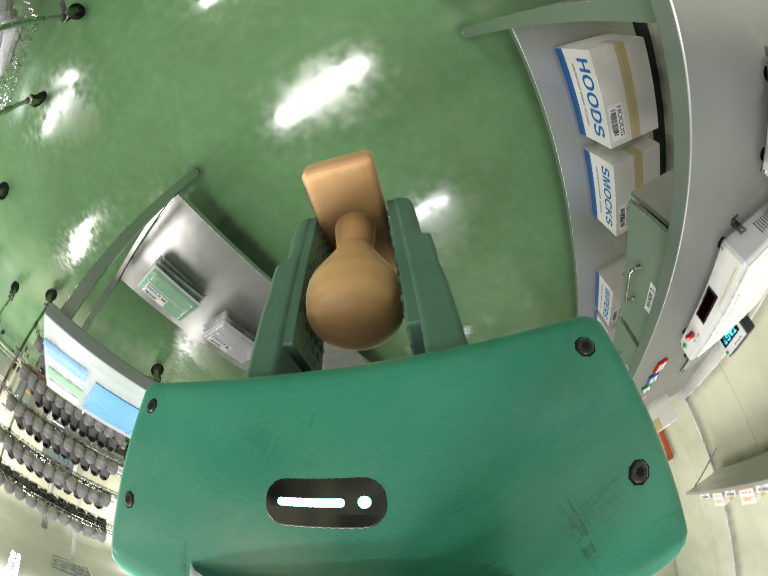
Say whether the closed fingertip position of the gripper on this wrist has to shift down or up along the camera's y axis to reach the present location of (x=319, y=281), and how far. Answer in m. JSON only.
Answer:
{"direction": "down", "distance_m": 0.035}

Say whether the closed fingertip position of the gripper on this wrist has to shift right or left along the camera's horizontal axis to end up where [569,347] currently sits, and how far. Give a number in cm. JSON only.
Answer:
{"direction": "right", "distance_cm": 4.6}

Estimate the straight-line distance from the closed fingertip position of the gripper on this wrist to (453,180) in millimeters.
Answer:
1068

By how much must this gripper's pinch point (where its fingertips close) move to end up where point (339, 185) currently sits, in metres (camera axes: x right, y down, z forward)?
(-0.005, -0.004, -0.032)

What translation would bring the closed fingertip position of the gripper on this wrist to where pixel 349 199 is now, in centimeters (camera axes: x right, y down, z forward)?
(-0.1, 0.1, -2.7)

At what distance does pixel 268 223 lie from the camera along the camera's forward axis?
3.810 feet

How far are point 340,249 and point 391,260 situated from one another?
0.046m

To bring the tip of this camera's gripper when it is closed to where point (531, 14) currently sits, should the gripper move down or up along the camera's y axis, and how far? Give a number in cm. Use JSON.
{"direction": "up", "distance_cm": 50.4}

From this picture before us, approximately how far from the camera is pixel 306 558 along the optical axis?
0.089 ft

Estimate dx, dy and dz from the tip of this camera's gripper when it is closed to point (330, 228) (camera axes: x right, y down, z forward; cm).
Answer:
(-1.0, 1.1, -1.8)

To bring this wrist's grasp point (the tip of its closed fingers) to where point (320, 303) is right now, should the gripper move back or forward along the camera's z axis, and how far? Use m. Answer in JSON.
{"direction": "back", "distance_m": 0.063}

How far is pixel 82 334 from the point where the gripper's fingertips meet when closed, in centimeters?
68.1

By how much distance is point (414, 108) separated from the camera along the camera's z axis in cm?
88.7

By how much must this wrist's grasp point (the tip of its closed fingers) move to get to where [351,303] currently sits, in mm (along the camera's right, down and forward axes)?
(4, 41, -65)

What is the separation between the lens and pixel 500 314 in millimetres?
1675

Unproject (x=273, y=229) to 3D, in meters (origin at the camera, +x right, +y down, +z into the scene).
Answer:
(-0.482, -0.255, 1.184)

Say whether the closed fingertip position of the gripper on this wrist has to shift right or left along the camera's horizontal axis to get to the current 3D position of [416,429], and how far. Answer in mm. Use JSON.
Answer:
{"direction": "right", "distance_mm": 18}

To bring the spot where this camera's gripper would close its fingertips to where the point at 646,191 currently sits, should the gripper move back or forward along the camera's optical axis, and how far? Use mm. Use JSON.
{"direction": "forward", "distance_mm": 243}

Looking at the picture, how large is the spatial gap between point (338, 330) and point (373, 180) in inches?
2.47
